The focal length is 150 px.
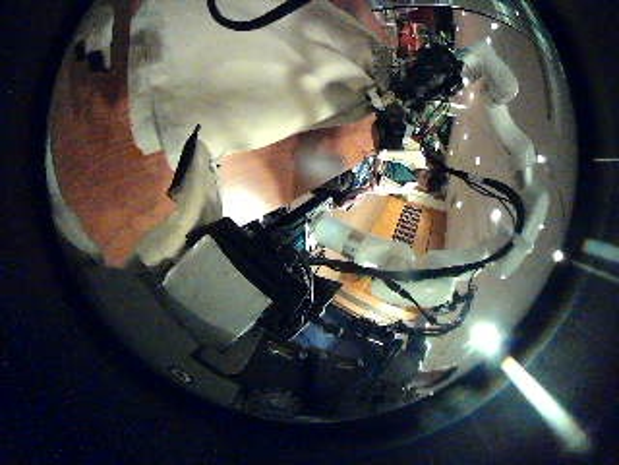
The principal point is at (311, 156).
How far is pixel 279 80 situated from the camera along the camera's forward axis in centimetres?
17.6

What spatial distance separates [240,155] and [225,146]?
6.3 cm

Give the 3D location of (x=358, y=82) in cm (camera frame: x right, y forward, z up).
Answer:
(9.6, 27.2, 15.2)

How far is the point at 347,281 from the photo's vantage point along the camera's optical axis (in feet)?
11.139

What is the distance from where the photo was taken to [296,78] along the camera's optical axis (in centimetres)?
19.3

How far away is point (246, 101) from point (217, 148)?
0.174 ft

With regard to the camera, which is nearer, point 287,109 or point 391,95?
point 287,109

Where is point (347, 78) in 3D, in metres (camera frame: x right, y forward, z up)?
(0.067, 0.251, 0.147)

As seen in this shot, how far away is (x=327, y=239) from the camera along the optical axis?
407 mm

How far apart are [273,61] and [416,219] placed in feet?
21.215

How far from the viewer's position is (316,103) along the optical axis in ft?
0.687

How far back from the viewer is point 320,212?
17.86 inches

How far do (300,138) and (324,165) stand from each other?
10.2 cm

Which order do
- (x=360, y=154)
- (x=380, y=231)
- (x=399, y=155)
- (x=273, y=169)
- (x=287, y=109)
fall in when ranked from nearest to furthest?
(x=287, y=109) → (x=273, y=169) → (x=360, y=154) → (x=399, y=155) → (x=380, y=231)

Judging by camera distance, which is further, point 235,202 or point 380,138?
point 380,138

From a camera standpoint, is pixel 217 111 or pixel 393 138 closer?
pixel 217 111

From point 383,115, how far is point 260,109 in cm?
23.7

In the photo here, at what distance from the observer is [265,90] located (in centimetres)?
16.1

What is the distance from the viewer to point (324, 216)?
1.485 ft

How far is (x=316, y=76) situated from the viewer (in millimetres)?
209

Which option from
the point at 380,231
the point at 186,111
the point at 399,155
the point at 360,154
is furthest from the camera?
the point at 380,231

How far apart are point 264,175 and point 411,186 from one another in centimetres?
124.3

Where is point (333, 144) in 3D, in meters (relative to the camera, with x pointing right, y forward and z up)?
(0.052, 0.346, 0.030)
